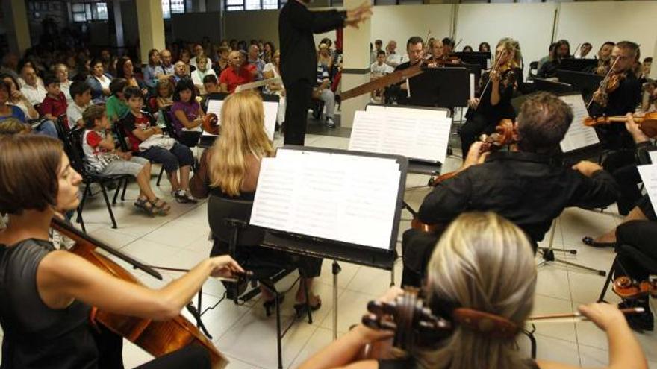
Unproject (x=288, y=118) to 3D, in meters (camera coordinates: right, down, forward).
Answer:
(-0.35, -0.58, 4.03)

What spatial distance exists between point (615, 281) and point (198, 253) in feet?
8.69

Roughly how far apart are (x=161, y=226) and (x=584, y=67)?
5830 mm

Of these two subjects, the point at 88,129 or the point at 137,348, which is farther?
the point at 88,129

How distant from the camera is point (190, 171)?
4.62m

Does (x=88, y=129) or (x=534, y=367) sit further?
(x=88, y=129)

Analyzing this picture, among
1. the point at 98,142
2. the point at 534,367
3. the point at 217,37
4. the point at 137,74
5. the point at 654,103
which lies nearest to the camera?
the point at 534,367

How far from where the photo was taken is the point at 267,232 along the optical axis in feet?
6.87

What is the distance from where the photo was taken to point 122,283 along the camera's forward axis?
126cm

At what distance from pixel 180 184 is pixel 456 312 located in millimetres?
4040

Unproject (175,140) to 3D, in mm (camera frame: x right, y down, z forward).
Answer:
(-1512, -434, 4520)

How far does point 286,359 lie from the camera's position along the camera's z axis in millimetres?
2311

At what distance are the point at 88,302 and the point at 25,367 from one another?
1.01 ft

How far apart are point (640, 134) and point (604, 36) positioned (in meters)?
9.20

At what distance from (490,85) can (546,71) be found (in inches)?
128

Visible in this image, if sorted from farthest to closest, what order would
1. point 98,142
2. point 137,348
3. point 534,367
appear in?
point 98,142 → point 137,348 → point 534,367

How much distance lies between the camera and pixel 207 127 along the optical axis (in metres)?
3.98

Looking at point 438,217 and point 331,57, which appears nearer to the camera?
point 438,217

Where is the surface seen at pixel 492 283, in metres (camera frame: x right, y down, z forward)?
(0.32, 0.19, 0.88)

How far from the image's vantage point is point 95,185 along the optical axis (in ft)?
15.8

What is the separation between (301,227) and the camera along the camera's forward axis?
199 centimetres

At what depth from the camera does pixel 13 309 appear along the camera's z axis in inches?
48.7

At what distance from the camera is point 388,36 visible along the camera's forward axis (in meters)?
12.4
